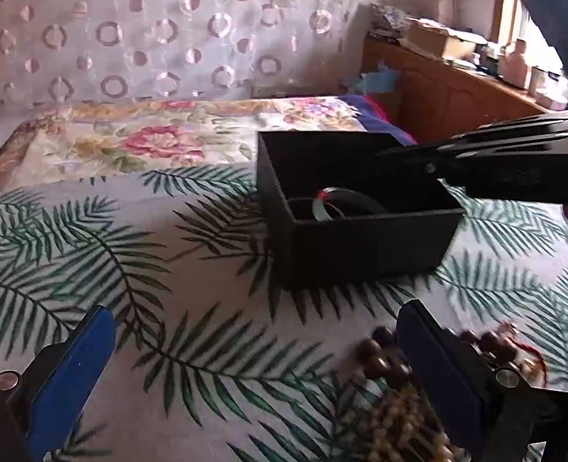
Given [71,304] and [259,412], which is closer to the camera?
[259,412]

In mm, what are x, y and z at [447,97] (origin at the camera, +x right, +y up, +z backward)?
(833, 650, -1522)

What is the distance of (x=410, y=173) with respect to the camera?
0.18 metres

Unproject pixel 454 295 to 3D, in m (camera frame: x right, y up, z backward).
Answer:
(0.126, -0.048, -0.234)

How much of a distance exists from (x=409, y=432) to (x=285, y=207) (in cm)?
14.2

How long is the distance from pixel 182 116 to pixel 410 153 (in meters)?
1.18

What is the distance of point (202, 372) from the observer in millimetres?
174

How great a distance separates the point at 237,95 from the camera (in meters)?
2.02

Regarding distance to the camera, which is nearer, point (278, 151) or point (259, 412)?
point (259, 412)

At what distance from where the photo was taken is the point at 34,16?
127.8 cm

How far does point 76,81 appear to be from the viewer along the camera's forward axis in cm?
161.3

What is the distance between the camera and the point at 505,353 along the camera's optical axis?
0.16 meters

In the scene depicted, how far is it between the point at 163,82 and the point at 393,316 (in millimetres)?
1998

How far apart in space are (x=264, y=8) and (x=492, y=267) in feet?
6.54

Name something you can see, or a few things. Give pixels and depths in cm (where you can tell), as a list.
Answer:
- black open box (363, 244): 21.2 cm
- floral quilt (156, 139): 104.6 cm
- pale green bangle (342, 196)
- wooden cabinet (457, 93): 145.2 cm

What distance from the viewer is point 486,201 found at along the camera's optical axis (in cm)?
34.4

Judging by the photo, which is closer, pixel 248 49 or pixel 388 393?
pixel 388 393

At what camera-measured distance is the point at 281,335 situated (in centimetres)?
20.0
